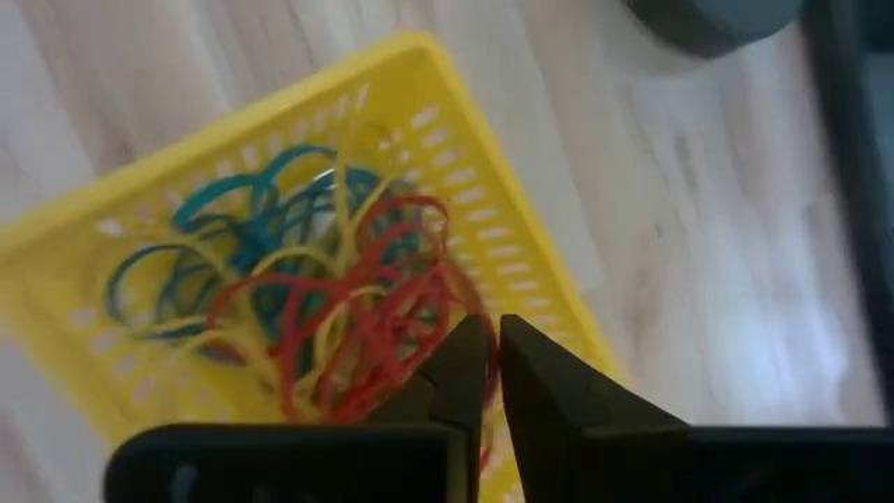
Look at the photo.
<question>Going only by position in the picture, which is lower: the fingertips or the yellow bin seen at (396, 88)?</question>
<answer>The fingertips are lower in the picture.</answer>
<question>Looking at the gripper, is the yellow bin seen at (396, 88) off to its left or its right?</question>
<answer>The lateral correction needed for the yellow bin is to the left.</answer>
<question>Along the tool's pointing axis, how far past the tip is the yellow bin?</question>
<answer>The axial distance from the jaws to the yellow bin is 4.5cm.</answer>
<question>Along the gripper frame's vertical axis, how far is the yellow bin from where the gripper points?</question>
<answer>In the eye-in-hand camera, the up/down gap between the gripper's aim and the yellow bin is 5.5cm up.</answer>
